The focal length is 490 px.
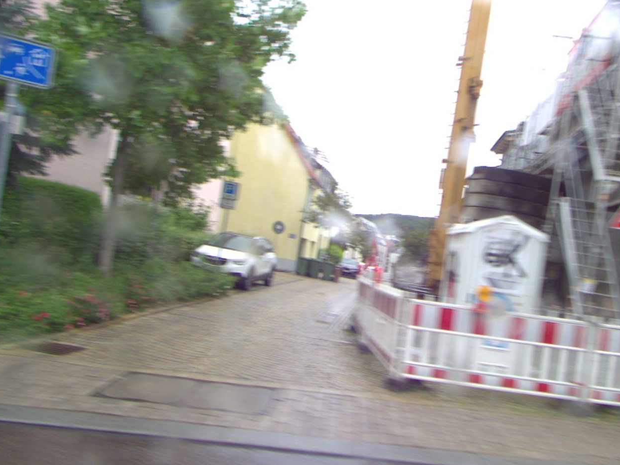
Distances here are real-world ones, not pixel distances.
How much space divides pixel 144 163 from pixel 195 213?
9399 mm

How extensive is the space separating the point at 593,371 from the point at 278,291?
33.1ft

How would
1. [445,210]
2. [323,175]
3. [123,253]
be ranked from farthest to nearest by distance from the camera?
[323,175], [445,210], [123,253]

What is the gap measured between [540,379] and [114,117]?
7916mm

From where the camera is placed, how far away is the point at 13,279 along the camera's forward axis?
22.9 feet

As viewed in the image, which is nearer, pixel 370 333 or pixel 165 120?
pixel 370 333

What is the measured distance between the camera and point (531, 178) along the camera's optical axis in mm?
9872

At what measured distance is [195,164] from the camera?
8.80 meters

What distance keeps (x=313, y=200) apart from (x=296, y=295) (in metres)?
14.7

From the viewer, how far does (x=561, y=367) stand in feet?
27.3

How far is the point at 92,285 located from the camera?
7870mm

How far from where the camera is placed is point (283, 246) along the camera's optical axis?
30.8m

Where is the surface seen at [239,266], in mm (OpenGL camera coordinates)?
(-1957, -952, -14223)

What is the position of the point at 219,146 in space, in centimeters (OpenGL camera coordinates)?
(-171, 156, -984)

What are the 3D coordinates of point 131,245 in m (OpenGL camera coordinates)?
(-3.88, -0.31, -11.34)

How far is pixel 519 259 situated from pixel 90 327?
5.91 m

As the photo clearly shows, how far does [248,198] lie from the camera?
31.3 meters

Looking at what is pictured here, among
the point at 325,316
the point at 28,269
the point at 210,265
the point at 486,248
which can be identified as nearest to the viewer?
the point at 486,248

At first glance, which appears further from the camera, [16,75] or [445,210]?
[445,210]

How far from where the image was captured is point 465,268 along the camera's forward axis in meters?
5.95

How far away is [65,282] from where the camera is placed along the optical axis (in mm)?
7487

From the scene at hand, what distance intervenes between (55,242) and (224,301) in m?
3.82
